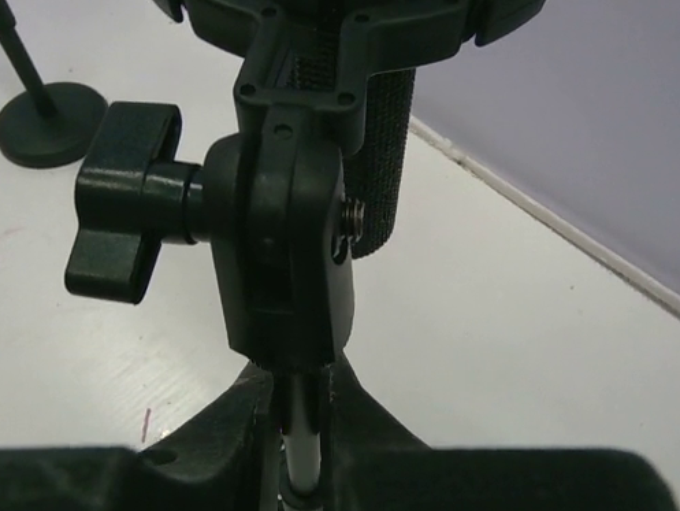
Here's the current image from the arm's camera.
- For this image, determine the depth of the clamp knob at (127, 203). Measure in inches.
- Approximately 3.7 in.
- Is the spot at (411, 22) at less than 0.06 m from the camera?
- no
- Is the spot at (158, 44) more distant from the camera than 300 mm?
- yes
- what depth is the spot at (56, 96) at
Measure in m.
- 0.531 m.
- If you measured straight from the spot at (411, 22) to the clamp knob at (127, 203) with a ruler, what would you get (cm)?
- It's about 7.5 cm.
